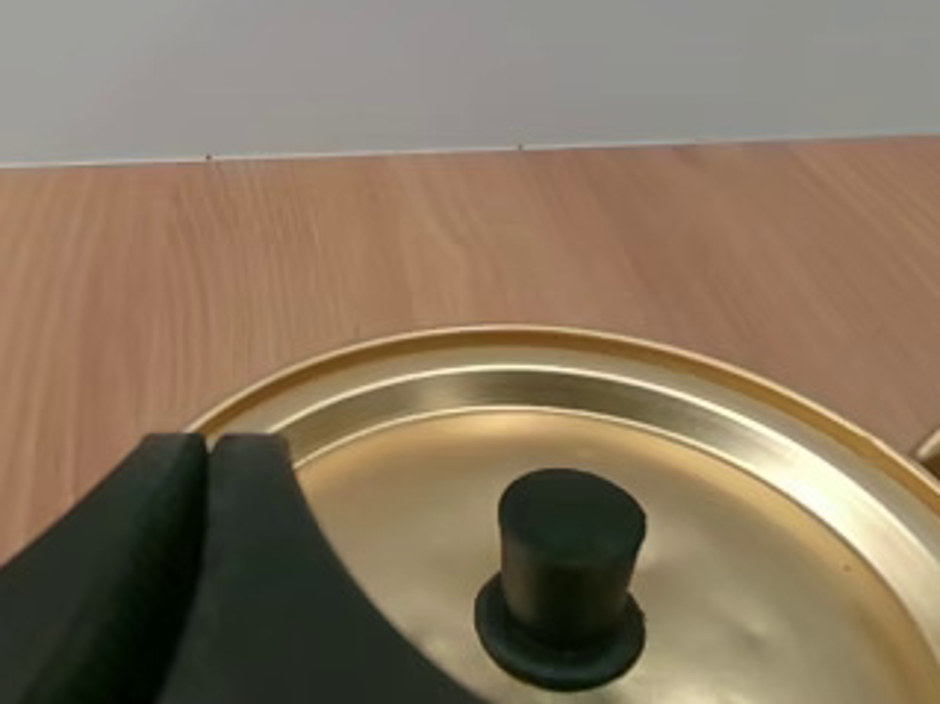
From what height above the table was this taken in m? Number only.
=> 0.233
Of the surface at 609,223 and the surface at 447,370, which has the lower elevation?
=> surface at 609,223
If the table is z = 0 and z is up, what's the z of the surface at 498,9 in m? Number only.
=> 0.066
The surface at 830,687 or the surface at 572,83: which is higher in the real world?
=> surface at 830,687
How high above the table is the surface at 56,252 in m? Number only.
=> 0.000
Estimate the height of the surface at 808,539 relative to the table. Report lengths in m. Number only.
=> 0.067
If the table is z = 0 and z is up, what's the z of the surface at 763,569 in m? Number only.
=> 0.071
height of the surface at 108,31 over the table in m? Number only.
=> 0.061
